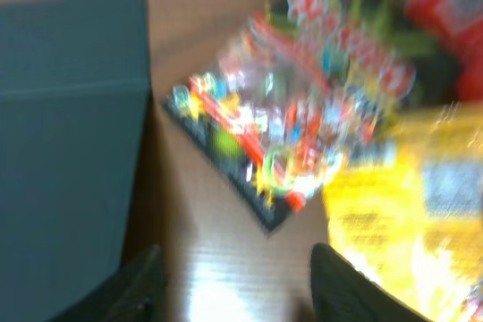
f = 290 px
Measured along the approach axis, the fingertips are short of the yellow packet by 63 mm.
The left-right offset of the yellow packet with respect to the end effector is 103 mm to the right.
